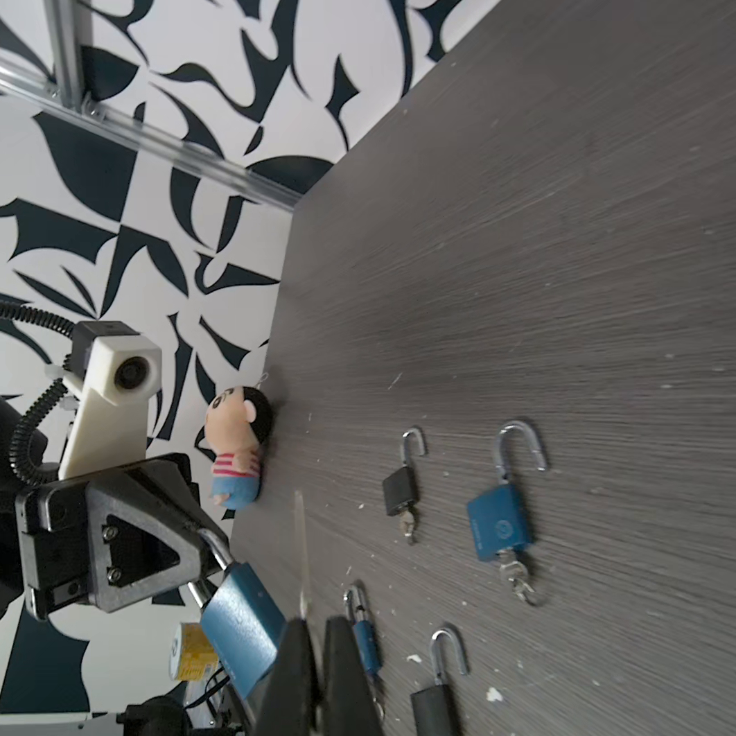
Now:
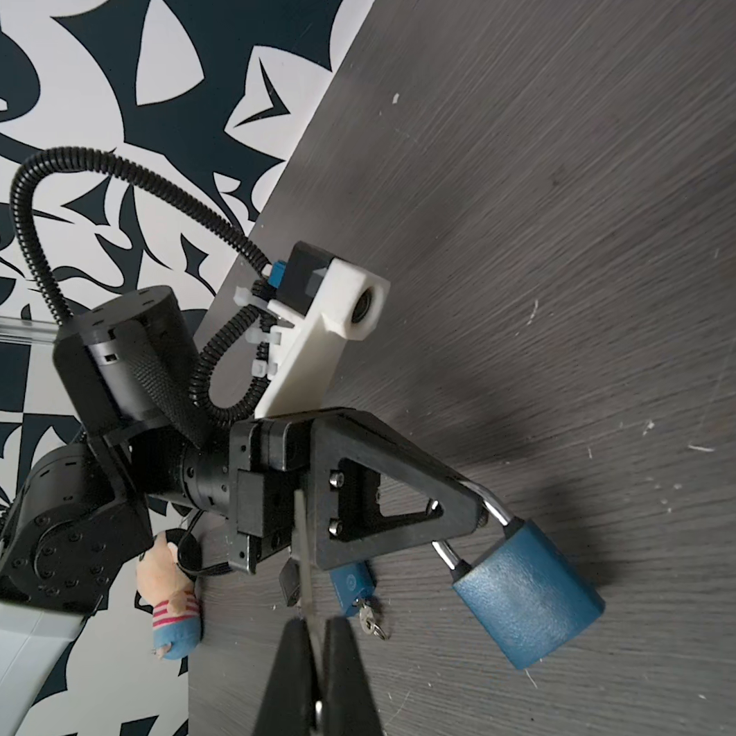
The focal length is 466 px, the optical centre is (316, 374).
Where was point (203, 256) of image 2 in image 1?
[351, 94]
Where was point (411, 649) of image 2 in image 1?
[571, 631]
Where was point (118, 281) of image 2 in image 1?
[246, 99]
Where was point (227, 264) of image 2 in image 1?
[376, 111]
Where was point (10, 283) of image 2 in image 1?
[130, 71]
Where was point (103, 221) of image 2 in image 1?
[254, 12]
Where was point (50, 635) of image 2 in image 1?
moved
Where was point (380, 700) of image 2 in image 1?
[498, 658]
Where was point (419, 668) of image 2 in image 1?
[579, 657]
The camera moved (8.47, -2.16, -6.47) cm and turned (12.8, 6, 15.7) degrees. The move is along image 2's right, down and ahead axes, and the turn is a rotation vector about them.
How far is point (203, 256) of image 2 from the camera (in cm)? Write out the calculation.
In image 1: (351, 94)
Lens distortion: small, but non-square pixels can throw off triangulation
Estimated depth ~ 76.2 cm
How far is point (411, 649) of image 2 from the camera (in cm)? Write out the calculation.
In image 1: (571, 631)
Lens distortion: small, but non-square pixels can throw off triangulation
Estimated depth ~ 29.0 cm
